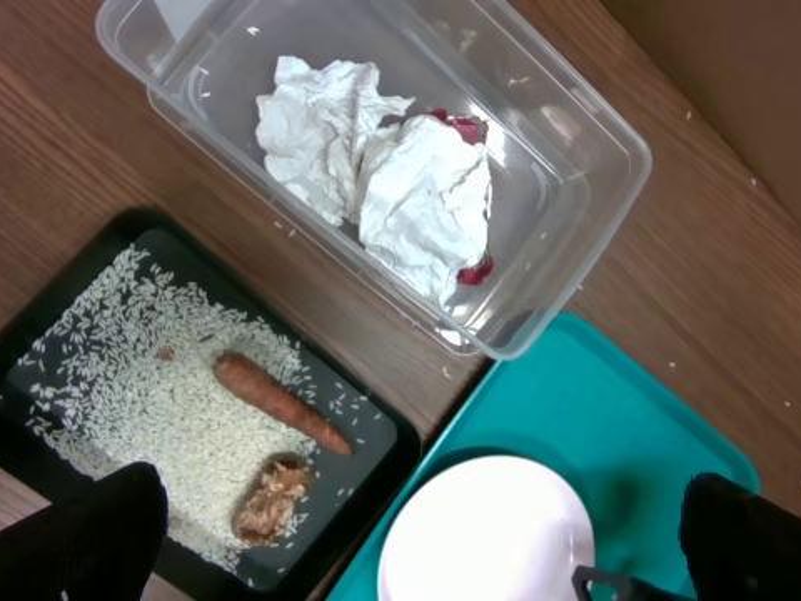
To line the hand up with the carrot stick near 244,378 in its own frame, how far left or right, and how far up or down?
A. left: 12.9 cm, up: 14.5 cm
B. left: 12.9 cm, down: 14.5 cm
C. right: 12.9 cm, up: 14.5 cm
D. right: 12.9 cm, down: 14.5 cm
B
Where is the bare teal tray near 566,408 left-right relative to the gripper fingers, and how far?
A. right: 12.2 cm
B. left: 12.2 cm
A
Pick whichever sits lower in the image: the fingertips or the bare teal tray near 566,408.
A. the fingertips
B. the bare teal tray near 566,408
A
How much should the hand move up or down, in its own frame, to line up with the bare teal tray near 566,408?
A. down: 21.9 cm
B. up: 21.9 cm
A
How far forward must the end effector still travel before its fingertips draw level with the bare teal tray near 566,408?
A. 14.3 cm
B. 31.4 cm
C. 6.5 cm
B
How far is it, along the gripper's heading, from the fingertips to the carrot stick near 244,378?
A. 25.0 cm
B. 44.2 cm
A
